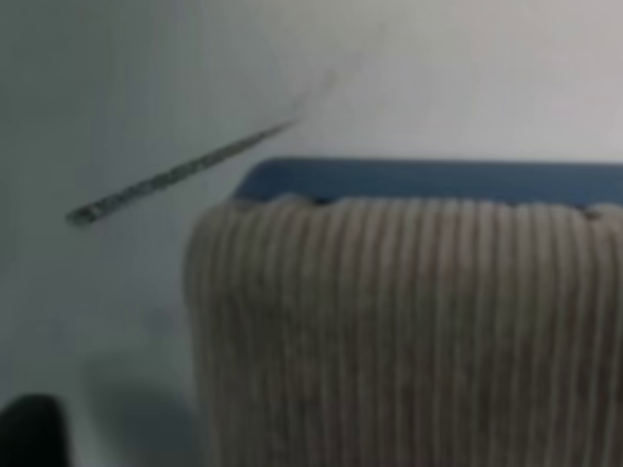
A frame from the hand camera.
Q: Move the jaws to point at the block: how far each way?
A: 7 mm to the right, then 19 mm up.
